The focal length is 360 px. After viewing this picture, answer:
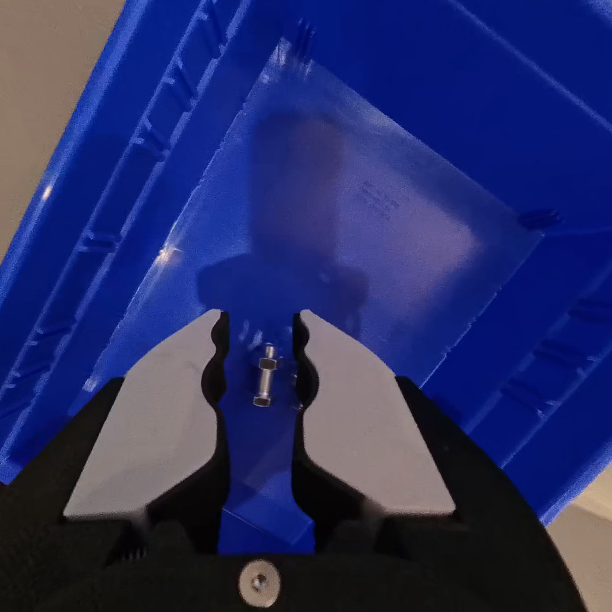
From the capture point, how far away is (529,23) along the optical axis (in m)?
0.129

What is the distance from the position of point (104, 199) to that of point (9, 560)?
11.9 cm

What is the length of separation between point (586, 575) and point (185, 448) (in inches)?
13.63

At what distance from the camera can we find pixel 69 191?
11.3 centimetres

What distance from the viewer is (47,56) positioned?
0.191 metres

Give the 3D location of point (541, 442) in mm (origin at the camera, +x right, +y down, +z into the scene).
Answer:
(95, 58, 155)

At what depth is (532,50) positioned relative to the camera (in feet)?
0.445

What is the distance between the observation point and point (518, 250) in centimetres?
22.7

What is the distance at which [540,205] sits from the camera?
206mm

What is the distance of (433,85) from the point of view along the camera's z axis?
0.173 metres

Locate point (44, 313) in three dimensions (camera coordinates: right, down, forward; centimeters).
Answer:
(-10.8, 0.4, 13.5)

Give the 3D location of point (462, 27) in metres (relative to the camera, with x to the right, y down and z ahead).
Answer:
(0.052, -0.096, 0.141)

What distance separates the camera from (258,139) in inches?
8.06

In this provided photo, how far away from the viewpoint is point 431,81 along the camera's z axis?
0.172 m

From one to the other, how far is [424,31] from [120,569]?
0.189m

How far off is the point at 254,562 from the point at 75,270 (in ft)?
0.447
